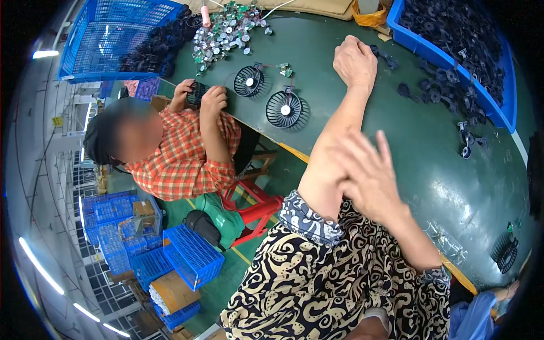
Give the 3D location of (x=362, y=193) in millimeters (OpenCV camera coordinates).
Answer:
(133, 25, 240)

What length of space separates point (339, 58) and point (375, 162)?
0.718ft

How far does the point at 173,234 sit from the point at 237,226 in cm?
121.8

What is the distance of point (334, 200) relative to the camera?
240 mm

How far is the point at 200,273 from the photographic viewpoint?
1.429 m

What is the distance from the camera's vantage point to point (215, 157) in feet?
1.764

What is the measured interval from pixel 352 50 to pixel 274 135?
276mm

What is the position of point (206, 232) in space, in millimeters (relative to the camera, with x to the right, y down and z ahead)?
(-377, 307, 874)

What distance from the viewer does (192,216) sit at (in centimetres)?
92.0

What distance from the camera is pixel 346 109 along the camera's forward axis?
0.845 feet

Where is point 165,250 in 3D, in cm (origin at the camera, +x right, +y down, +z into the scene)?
(-131.5, 88.5, 166.3)

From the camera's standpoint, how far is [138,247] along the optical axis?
199.1 centimetres

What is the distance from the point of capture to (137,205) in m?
2.013

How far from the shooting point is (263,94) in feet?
1.396

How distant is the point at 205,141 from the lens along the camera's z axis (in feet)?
1.692

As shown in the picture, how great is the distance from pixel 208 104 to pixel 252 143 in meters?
0.463

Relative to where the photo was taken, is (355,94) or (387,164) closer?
(387,164)

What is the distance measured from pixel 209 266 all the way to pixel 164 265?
4.437 ft

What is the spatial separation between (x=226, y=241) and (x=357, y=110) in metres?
0.872
